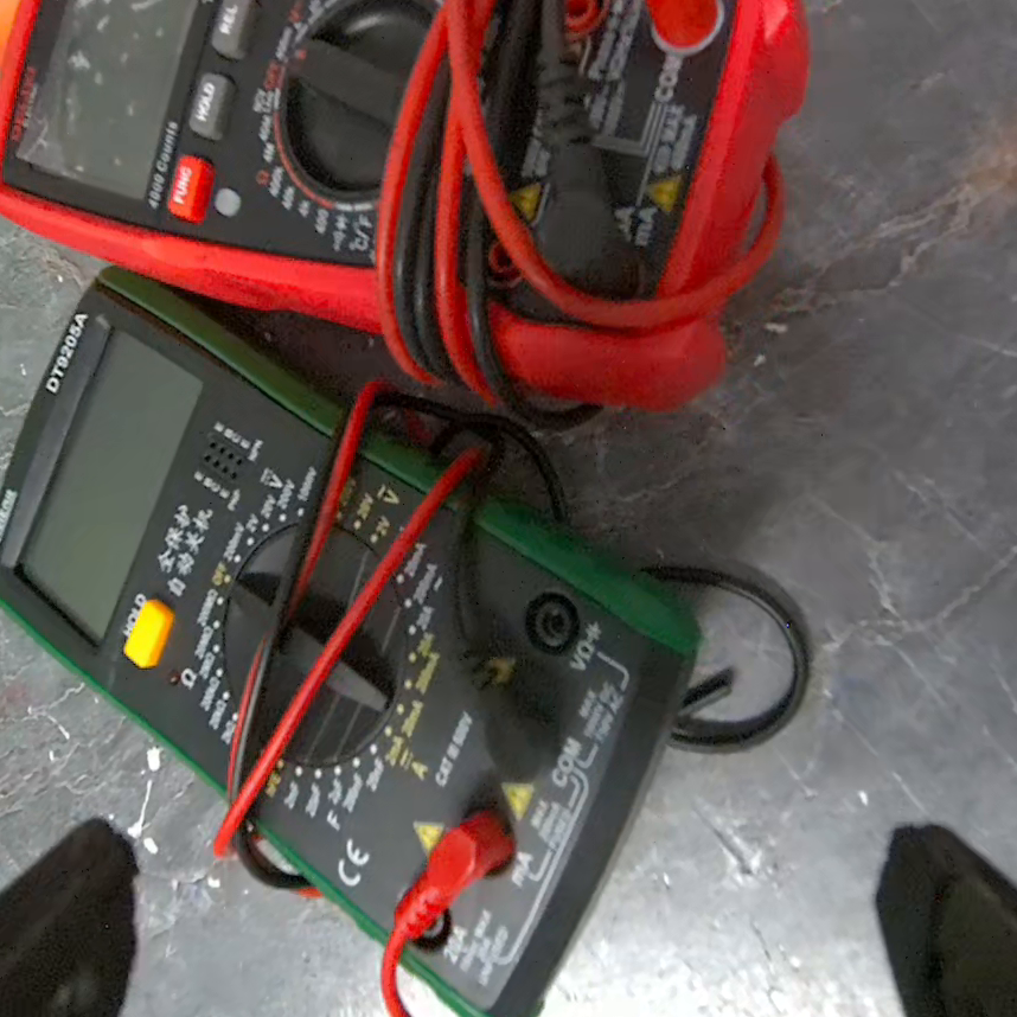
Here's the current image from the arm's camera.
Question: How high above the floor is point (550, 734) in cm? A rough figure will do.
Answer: 4 centimetres

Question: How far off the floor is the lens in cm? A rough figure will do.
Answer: 17 centimetres

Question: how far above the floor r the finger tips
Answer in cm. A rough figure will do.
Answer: 8 centimetres

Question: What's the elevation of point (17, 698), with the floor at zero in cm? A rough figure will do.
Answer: 0 centimetres

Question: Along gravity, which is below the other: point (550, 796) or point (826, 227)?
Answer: point (826, 227)

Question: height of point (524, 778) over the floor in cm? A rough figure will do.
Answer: 4 centimetres

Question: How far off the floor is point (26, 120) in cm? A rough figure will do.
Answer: 5 centimetres

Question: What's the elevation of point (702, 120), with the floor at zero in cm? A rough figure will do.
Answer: 5 centimetres

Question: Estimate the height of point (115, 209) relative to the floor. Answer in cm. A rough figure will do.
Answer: 5 centimetres

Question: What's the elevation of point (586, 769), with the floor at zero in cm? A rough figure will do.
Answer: 4 centimetres

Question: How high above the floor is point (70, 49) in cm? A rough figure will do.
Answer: 5 centimetres

